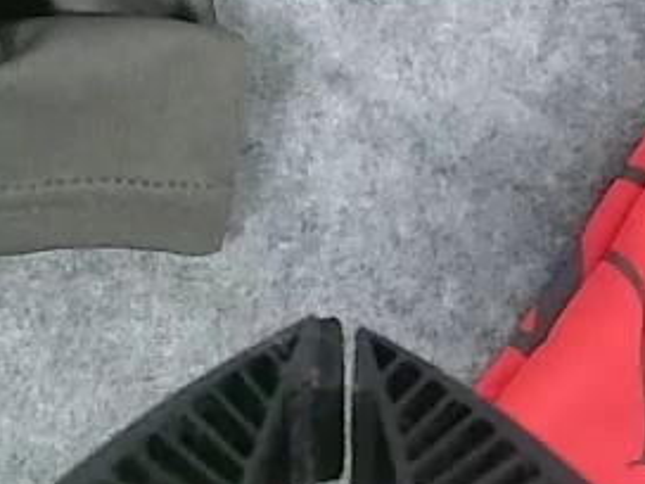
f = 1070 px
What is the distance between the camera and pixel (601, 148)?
10.2 inches

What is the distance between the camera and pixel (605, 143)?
10.2 inches

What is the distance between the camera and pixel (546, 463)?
4.1 inches

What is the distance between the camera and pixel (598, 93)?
10.1 inches

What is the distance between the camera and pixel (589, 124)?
10.1 inches

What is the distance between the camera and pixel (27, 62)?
8.4 inches

